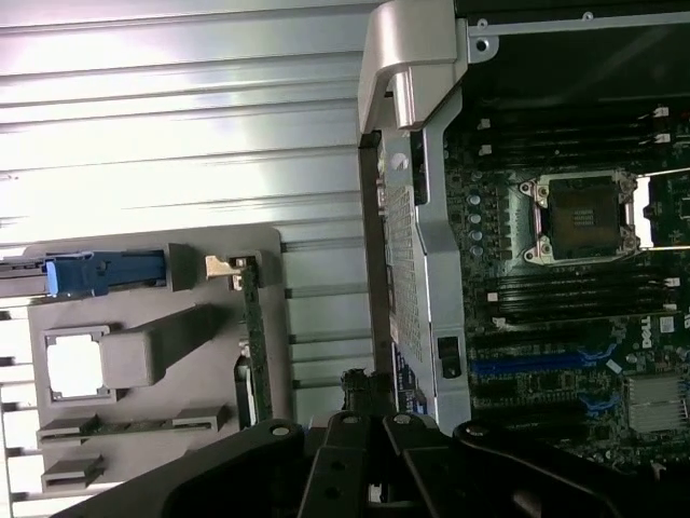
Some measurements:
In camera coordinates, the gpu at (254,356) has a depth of 29.0 cm.
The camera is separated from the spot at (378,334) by 35.2 cm.
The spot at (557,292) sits 34.9 cm from the camera.
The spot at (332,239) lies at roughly 36.4 cm from the camera.
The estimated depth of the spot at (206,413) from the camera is 34.5 cm.
